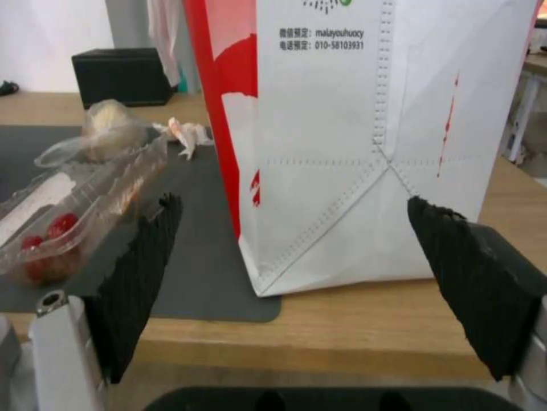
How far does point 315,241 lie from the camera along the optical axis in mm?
236

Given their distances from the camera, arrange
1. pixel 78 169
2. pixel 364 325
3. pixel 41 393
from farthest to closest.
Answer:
pixel 78 169 → pixel 364 325 → pixel 41 393

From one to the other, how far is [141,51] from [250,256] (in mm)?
657

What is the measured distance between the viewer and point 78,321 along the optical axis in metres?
0.066

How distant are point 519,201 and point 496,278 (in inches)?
15.83

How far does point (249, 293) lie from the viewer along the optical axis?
26.3 cm

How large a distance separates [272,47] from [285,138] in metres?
0.048

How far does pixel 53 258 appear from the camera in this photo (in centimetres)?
25.8

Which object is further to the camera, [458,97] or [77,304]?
[458,97]

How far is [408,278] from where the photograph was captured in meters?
0.260

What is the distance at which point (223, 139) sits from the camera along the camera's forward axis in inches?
9.53

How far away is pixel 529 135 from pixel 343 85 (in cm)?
161.7

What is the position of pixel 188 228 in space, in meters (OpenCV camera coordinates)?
(-0.103, 0.020, 0.332)

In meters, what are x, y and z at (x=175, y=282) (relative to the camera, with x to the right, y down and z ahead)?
(-0.097, 0.056, 0.273)

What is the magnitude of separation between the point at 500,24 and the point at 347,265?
17.1 cm

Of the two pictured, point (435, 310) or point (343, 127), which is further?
point (435, 310)

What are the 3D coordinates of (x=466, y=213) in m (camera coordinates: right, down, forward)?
(0.170, 0.005, 0.244)

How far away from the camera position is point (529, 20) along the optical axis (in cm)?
19.9

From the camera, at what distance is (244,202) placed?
0.241 metres

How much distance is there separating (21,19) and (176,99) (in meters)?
0.473

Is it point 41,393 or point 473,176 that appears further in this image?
point 473,176

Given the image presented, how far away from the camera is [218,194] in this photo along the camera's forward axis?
38.8cm

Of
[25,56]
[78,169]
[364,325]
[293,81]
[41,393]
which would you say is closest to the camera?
[41,393]
